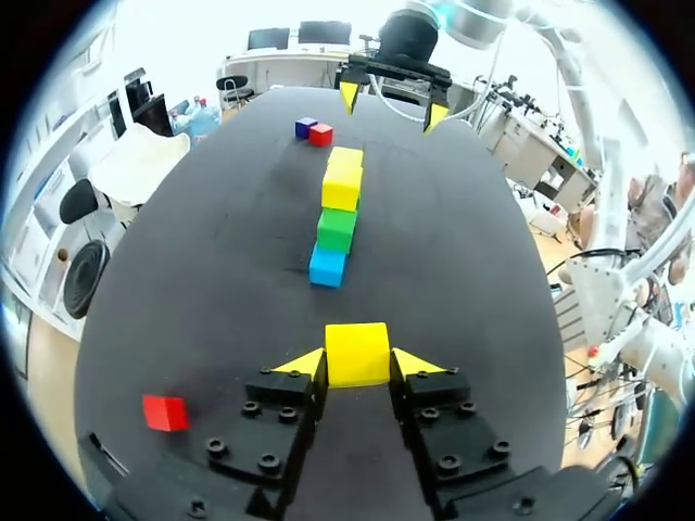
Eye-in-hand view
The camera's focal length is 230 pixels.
> Quick check: how far is the purple cube seen at [305, 127] from the point at [374, 102], in millimetres?
That's roughly 335 mm.
> How far is the point at [505, 320] away from the point at [535, 270], in millimetres?
Approximately 138 mm.
> Depth estimate for the purple cube seen at [305, 127], please. Use millimetres.
About 353 mm from the camera.
